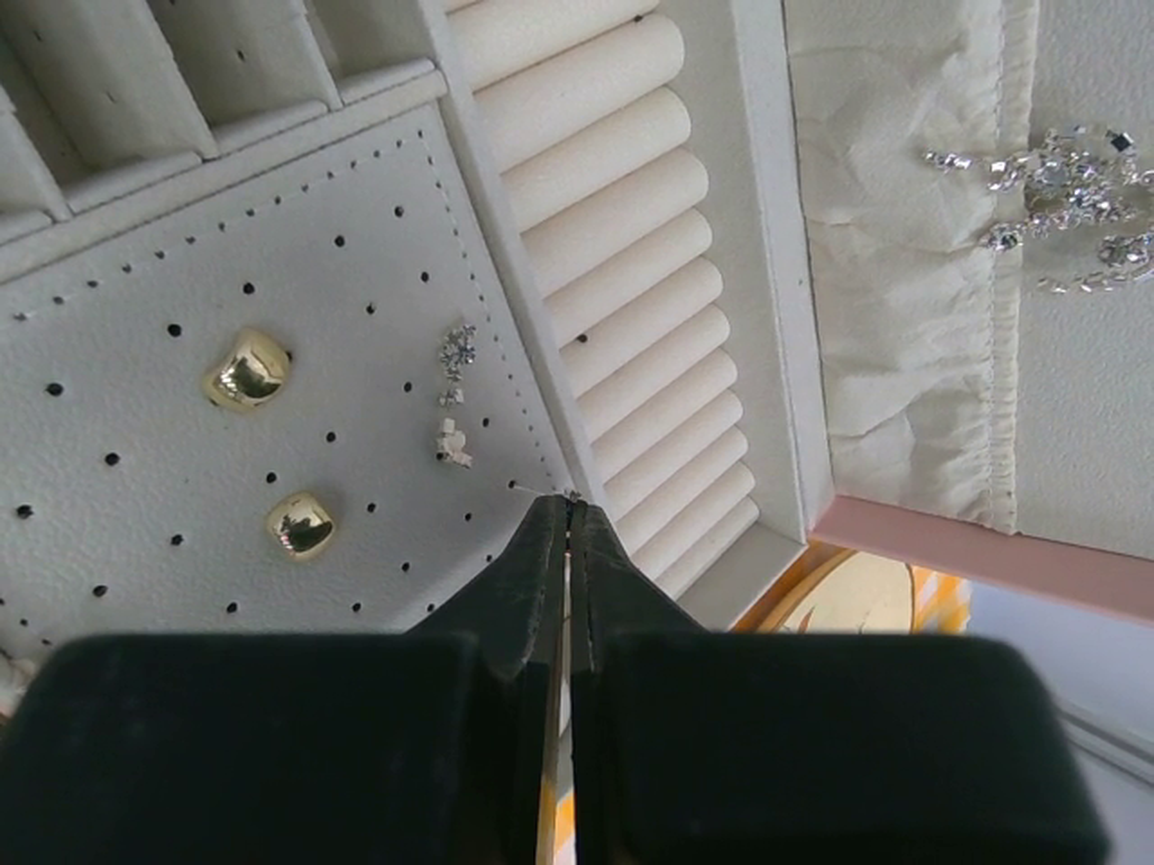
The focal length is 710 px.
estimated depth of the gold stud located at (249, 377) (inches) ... 4.2
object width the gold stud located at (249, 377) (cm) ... 1.2
